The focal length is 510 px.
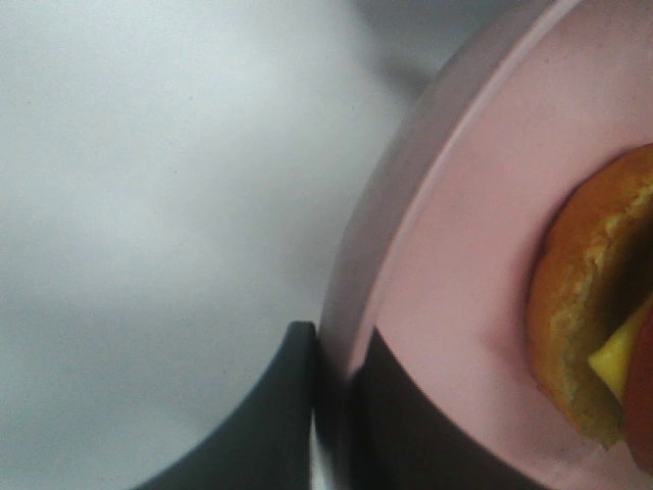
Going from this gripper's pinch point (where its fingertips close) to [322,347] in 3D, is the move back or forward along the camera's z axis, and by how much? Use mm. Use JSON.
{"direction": "back", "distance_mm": 20}

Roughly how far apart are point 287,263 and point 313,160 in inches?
1.94

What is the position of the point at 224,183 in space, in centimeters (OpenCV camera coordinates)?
(-4.2, -1.7, 21.1)

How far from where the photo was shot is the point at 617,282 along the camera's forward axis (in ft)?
0.453

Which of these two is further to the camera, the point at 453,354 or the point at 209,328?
the point at 209,328

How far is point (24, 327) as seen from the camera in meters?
0.188

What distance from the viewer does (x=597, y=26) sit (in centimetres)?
11.4

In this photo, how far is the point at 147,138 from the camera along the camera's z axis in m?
0.191

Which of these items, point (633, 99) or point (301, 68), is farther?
point (301, 68)

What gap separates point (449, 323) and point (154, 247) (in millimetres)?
125

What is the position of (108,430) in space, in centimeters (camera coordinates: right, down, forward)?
(-9.1, 8.6, 21.4)

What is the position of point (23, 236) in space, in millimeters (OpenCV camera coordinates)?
(-106, 4, 180)

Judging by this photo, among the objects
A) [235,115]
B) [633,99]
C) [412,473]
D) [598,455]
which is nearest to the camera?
[412,473]

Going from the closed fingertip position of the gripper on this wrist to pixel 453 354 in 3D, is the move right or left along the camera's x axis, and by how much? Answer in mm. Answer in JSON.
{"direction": "right", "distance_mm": 33}

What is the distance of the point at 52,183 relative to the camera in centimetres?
18.0

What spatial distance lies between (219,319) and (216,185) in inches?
2.39

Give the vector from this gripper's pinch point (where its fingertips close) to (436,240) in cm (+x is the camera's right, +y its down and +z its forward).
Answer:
(2.6, -2.8, 0.1)

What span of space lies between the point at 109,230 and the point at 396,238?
146mm

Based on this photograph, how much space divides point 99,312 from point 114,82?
0.088 m

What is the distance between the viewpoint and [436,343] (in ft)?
0.426

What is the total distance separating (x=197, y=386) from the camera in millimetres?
230

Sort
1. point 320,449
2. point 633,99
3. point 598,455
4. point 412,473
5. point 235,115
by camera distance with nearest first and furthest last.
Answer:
point 412,473
point 320,449
point 633,99
point 598,455
point 235,115

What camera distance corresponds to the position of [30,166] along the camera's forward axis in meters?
0.175

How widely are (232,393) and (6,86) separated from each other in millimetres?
156

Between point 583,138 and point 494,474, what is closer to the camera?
point 494,474

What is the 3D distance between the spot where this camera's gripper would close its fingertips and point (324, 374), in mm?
23

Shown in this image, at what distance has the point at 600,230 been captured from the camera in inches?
5.28
